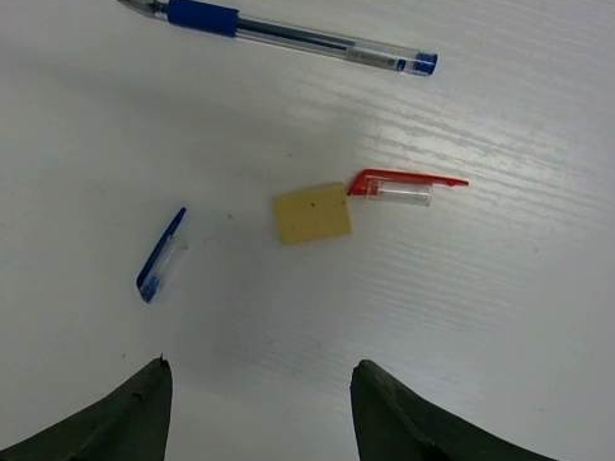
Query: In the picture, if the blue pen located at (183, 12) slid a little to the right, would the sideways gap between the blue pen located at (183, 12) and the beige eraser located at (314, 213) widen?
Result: no
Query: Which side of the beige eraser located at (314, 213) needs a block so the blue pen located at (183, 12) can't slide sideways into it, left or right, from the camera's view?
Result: left
